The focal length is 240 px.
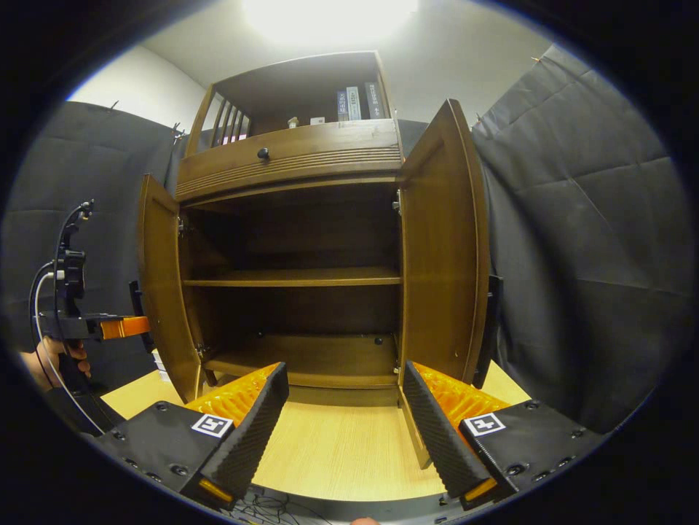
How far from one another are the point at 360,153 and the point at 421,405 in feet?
1.52

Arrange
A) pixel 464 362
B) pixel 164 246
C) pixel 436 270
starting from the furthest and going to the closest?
pixel 164 246 > pixel 436 270 > pixel 464 362

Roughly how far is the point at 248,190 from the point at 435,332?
45.6 centimetres

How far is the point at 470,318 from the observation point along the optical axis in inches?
6.53

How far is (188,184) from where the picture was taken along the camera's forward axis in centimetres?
45.5

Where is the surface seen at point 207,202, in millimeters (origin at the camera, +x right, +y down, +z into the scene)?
(-333, -162, 464)

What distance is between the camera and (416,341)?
1.165 feet

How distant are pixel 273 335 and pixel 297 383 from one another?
352 millimetres

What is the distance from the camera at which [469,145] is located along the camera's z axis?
14.7 cm

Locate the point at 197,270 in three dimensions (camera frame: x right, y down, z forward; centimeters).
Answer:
(-41.2, 2.3, 54.4)

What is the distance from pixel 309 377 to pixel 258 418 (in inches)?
20.32

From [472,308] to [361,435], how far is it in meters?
0.47

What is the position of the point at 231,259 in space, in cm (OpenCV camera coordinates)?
(-39.6, -1.1, 71.9)

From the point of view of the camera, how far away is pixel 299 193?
491mm

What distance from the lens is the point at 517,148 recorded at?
0.74 meters

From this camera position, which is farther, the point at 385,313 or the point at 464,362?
the point at 385,313

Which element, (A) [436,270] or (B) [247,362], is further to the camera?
(B) [247,362]

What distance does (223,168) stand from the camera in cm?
44.7

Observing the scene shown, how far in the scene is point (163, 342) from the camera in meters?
0.33

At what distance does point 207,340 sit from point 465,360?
66.3cm

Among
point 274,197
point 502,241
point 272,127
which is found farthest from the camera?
point 502,241

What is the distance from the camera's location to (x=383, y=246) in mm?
783

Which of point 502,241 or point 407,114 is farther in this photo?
point 407,114
